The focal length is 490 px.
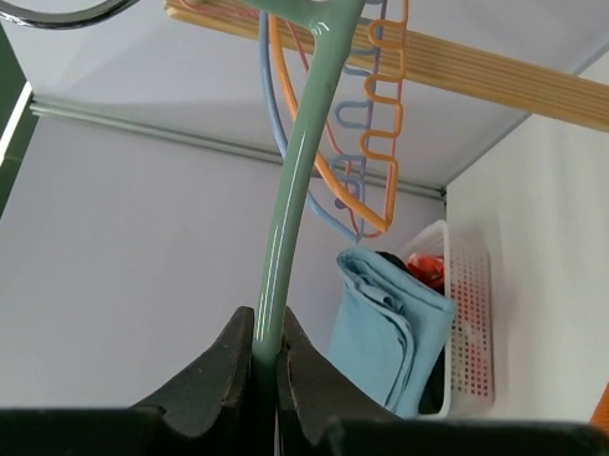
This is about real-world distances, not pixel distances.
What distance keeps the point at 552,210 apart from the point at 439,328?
24.9cm

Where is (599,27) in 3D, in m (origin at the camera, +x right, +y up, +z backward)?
(0.422, 0.287, -0.722)

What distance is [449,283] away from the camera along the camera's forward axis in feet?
2.67

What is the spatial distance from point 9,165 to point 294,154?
2.27 m

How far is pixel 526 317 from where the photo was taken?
76.3cm

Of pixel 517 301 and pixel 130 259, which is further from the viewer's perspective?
pixel 130 259

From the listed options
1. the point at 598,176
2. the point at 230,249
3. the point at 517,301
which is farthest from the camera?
the point at 230,249

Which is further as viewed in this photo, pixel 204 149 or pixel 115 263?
pixel 204 149

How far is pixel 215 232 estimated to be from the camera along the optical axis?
3.404ft

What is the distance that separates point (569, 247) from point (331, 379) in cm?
72.1

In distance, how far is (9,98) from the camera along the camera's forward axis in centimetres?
167.1

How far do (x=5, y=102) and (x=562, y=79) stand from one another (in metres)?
1.81

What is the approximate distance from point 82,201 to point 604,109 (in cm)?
90.8

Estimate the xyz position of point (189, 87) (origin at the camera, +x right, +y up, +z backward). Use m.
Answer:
(-0.225, 0.274, -0.940)

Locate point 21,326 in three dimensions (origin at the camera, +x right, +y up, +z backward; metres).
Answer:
(-0.537, -0.187, -0.882)

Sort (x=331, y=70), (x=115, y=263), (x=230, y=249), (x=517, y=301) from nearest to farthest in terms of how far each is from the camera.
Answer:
(x=331, y=70)
(x=517, y=301)
(x=115, y=263)
(x=230, y=249)

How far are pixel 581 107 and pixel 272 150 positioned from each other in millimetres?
691

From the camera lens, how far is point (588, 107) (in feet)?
1.73

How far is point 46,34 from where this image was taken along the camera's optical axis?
2.773 feet

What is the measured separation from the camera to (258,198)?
1.09 meters

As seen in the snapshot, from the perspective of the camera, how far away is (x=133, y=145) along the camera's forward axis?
105.8 centimetres

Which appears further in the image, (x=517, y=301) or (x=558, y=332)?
(x=517, y=301)

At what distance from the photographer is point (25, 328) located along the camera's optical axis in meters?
0.88
